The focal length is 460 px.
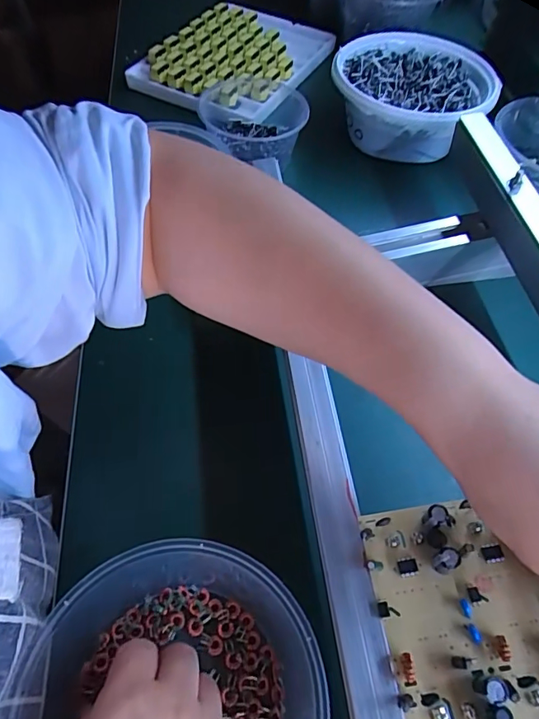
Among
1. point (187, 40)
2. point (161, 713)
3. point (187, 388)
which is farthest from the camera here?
point (187, 40)

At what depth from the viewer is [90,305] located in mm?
224

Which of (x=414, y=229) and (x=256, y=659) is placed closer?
(x=256, y=659)

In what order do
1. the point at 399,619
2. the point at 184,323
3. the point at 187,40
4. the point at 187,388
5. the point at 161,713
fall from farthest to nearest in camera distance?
the point at 187,40 > the point at 187,388 > the point at 184,323 > the point at 399,619 > the point at 161,713

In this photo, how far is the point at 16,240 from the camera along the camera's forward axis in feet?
0.583

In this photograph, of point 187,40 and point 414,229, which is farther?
point 187,40

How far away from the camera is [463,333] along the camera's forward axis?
188mm

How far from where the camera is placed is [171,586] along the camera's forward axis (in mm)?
278

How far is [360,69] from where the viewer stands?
0.543 meters

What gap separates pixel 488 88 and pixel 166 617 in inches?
23.59

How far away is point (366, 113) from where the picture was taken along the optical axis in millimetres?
511

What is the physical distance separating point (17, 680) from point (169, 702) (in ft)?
0.242

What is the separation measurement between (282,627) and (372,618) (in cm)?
7.2

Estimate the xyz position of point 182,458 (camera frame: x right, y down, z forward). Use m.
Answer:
(-0.093, 0.106, 0.495)

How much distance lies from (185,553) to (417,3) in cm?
75.7

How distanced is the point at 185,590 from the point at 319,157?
0.524m

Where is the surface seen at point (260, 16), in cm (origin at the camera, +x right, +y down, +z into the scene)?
(-1.3, -51.2, 68.9)

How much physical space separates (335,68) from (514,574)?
1.761 ft

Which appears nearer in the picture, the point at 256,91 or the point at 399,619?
the point at 399,619

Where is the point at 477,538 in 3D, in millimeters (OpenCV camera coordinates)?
(107, 92, 238)

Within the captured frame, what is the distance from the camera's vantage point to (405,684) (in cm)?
20.9

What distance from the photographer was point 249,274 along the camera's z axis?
210 millimetres

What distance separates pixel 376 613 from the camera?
225 millimetres
